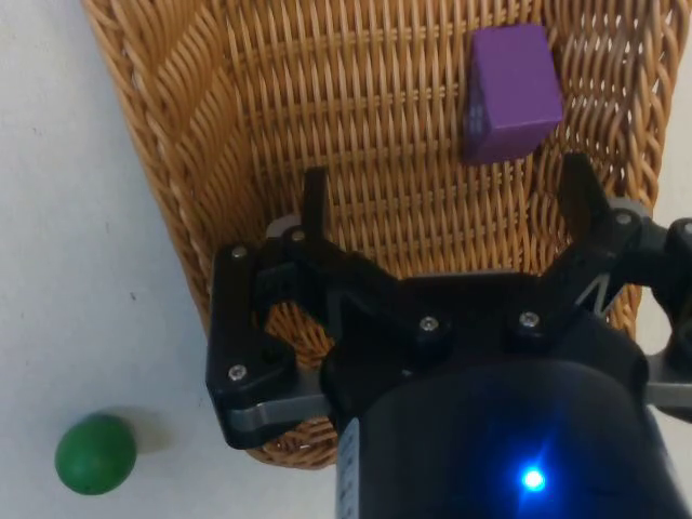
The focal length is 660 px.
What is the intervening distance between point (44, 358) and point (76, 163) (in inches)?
4.89

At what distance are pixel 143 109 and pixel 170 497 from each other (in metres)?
0.313

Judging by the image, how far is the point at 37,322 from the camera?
1.138 feet

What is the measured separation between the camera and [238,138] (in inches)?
10.72

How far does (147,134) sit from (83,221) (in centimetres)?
11.1

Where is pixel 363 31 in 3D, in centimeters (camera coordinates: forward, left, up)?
(26.1, -0.6, 9.5)

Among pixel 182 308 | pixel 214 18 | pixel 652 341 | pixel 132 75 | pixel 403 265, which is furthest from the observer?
pixel 652 341

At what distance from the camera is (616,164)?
0.862ft

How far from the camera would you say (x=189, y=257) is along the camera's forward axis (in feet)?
0.827

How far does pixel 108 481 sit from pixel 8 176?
7.02 inches

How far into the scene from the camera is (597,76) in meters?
0.257

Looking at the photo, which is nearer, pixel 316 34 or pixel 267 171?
pixel 316 34

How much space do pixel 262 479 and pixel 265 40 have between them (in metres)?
0.296

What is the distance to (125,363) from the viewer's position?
0.371 m

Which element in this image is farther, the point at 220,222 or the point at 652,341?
the point at 652,341

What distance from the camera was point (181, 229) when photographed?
24.5 centimetres

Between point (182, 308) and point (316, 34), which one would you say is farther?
point (182, 308)

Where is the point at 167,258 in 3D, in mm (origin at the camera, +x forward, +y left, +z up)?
(331, 91, 6)

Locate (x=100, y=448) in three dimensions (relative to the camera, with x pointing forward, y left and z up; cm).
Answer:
(36.9, 13.8, -9.8)

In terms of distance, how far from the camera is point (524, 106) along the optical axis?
0.260 m

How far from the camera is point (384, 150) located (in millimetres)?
291

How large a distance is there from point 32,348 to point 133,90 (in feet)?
0.666

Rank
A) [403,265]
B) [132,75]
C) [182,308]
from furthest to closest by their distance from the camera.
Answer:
[182,308] > [403,265] > [132,75]
